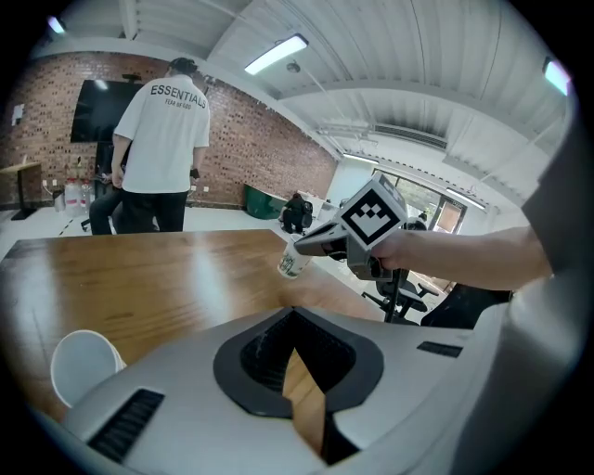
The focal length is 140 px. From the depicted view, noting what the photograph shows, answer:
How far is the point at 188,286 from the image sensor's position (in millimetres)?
247

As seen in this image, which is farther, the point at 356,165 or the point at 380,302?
the point at 356,165

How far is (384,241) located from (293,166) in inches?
159.85

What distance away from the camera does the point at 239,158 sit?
263.3cm

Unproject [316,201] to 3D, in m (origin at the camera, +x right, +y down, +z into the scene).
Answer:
(0.799, -1.063, 4.700)

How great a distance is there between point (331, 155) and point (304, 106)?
2.363 meters

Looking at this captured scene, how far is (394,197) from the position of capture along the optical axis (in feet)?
0.472

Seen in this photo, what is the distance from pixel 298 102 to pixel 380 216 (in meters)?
3.901

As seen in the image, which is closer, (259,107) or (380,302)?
(380,302)

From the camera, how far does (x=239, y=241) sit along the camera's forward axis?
0.493m

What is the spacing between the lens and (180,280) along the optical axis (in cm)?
24.8

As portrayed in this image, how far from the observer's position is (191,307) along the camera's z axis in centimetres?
20.9

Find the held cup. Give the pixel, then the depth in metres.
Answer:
(292,262), 0.297 metres

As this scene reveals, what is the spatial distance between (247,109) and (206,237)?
312.2 centimetres

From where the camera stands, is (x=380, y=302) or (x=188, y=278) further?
(x=380, y=302)

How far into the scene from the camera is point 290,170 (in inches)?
147.93

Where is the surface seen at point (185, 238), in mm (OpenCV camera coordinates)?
(-341, 20, 377)

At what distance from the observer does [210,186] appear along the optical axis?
8.141ft
